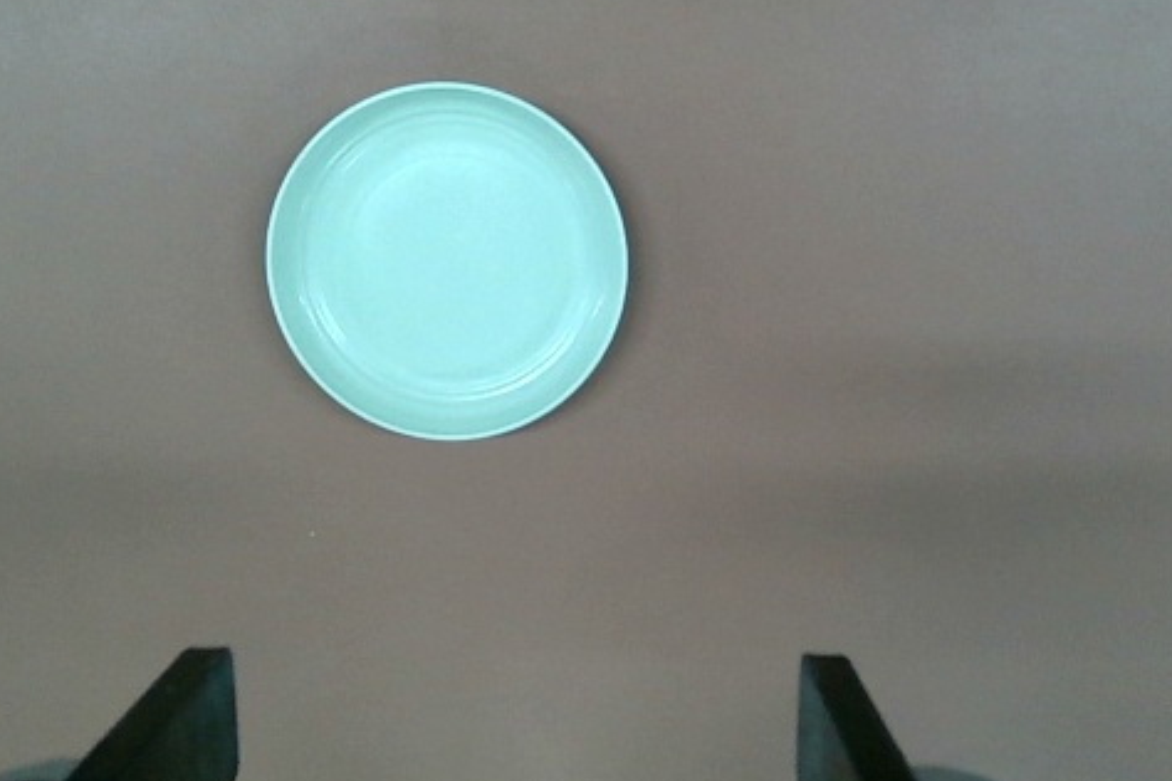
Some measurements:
Question: Need depth of the blue plate seen at (448, 238) from the camera.
[A] 82 cm
[B] 54 cm
Answer: [B] 54 cm

Question: Find the true width of the blue plate seen at (448, 238).
[A] 29 cm
[B] 20 cm
Answer: [B] 20 cm

